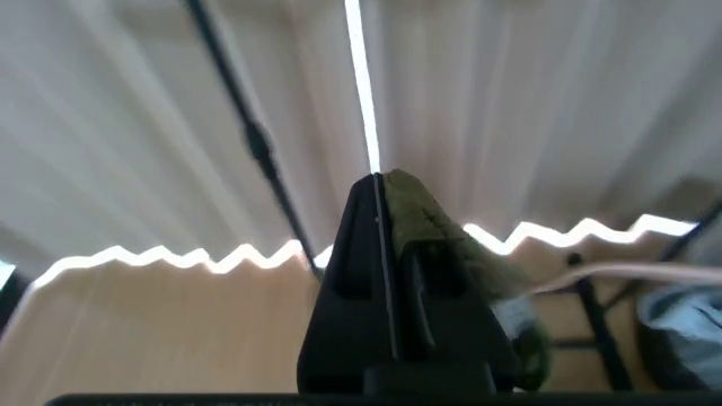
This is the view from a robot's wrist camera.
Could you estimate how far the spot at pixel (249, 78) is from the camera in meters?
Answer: Roughly 0.738m.
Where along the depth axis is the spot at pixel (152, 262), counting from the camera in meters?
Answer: Approximately 1.395m.
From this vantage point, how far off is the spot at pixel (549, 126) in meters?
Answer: Depth: 0.882m.
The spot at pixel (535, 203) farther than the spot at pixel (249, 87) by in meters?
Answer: Roughly 0.383m farther from the camera.
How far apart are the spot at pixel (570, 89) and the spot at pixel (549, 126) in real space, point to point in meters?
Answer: About 0.108m, straight-line.
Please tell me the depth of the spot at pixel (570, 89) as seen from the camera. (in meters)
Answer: Maybe 0.796m.
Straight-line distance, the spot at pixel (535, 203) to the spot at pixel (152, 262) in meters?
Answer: My estimate is 1.381m.
